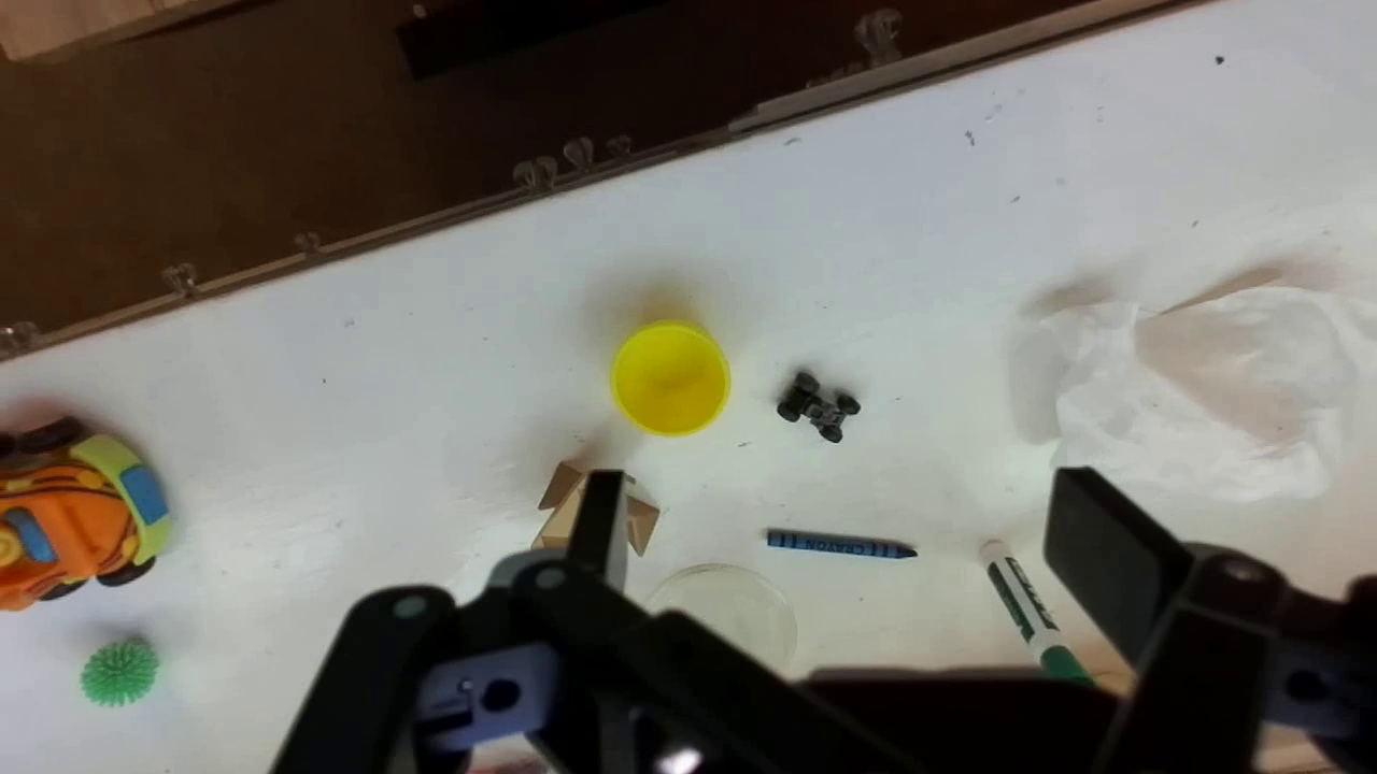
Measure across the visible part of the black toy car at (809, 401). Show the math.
Real span ≈ 3.5 cm
Opposite edges: (786, 389), (843, 420)
Span in the image = √((843 - 786)² + (420 - 389)²) = 65 px
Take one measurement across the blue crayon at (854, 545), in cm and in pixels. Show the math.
Real span ≈ 8.7 cm
Opposite edges: (766, 537), (916, 552)
Span in the image = √((916 - 766)² + (552 - 537)²) = 151 px
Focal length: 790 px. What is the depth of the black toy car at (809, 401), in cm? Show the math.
Depth = focal length · real span / span in the image = 790 · 3.5 / 65 = 42.5 cm
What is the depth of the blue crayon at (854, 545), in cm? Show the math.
Depth = focal length · real span / span in the image = 790 · 8.7 / 151 = 45.5 cm
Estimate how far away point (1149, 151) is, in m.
0.373
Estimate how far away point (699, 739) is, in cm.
8.0
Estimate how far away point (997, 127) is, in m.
0.372
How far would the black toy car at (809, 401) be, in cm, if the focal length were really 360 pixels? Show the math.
Depth = focal length · real span / span in the image = 360 · 3.5 / 65 = 19.4 cm
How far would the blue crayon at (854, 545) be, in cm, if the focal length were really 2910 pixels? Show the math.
Depth = focal length · real span / span in the image = 2910 · 8.7 / 151 = 167.7 cm
